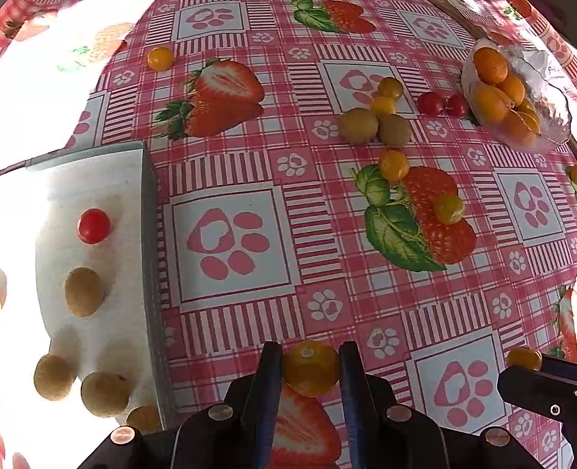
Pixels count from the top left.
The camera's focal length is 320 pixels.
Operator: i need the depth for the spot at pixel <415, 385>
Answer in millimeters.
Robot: 167 millimeters
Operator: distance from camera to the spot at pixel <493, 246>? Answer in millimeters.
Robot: 206 millimeters
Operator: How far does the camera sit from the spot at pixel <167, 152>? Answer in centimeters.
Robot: 20.9 centimeters
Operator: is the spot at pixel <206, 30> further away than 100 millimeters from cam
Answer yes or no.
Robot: yes
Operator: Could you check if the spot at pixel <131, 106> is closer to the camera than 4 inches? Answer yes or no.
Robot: no
